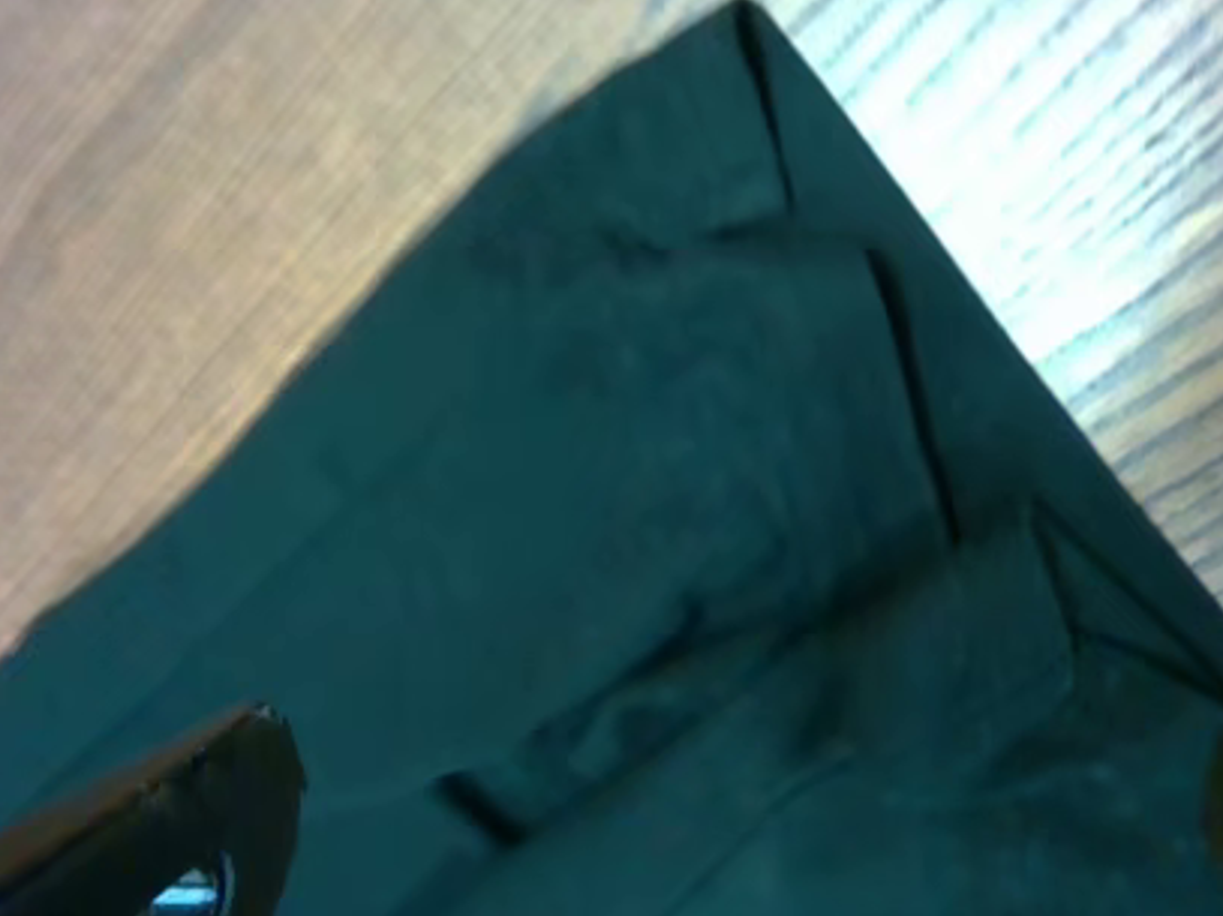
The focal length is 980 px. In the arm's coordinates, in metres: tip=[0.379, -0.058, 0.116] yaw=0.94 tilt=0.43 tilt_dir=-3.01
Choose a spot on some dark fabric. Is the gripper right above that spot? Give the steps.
Dark fabric: pixel (737, 644)
Where the gripper would land: (929, 496)
Error right in the picture: about -0.045 m
Error up in the picture: about -0.039 m
Picture right, in the arm's axes = (cos(yaw), sin(yaw)) = (cos(0.94), sin(0.94)) = (0.590, 0.808)
Picture up, in the arm's axes = (-sin(yaw), cos(yaw)) = (-0.808, 0.590)
Move = error right * picture right + error up * picture up = -0.045 * (0.590, 0.808) + (-0.039) * (-0.808, 0.590) = (0.005, -0.059) m
Goal = tip + move = (0.379, -0.058) + (0.005, -0.059) = (0.384, -0.117) m
Length of the move = sqrt(0.005^2 + (-0.059)^2) = 0.059 m
Lined up (within 0.02 m)? 0.059 >= 0.02, so no
